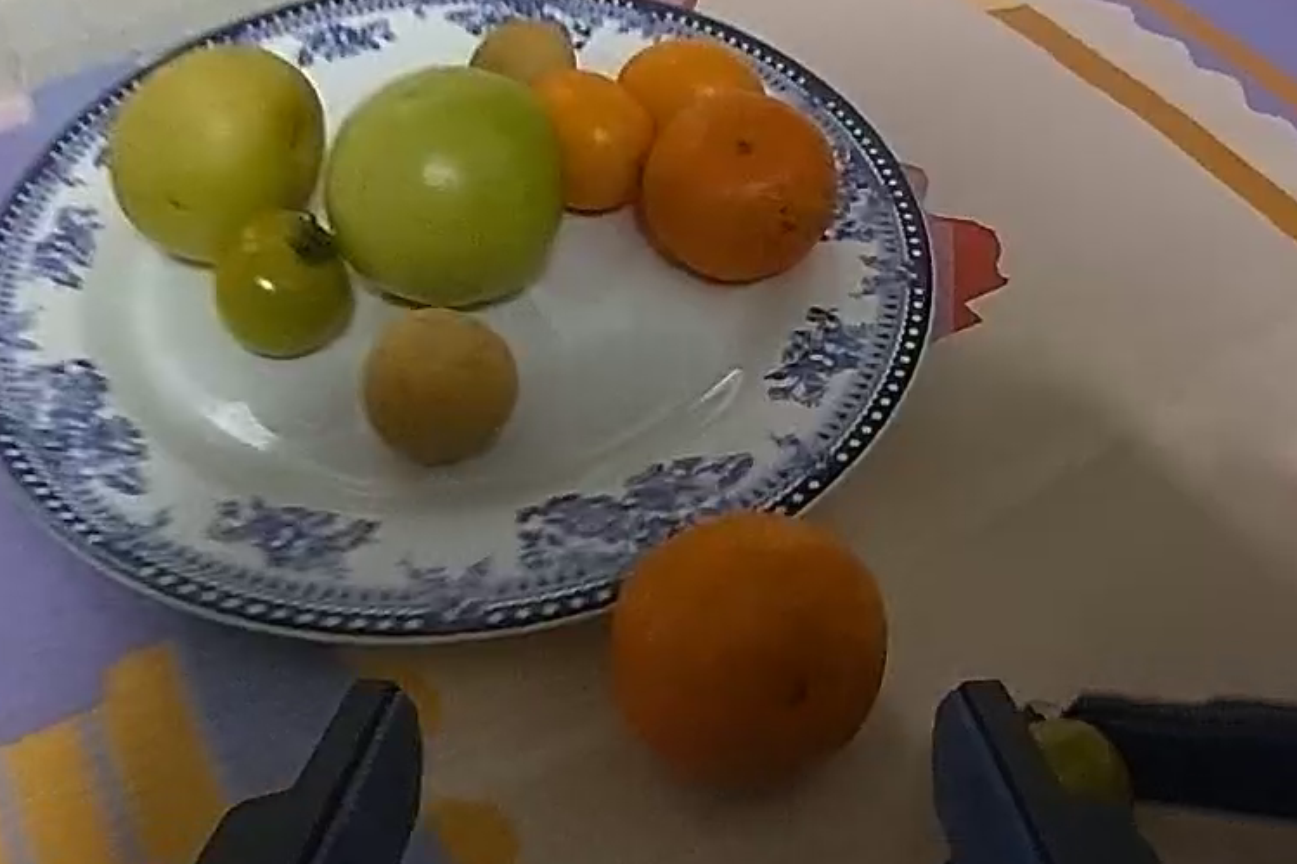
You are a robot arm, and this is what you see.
Q: Does the yellow-green fruit at (432, 381) have a width larger than 5 cm? Reply YES or NO.
A: NO
Q: Tell me the distance from the viewpoint to the green apple at (442, 193). In cm, please. Number only.
A: 19
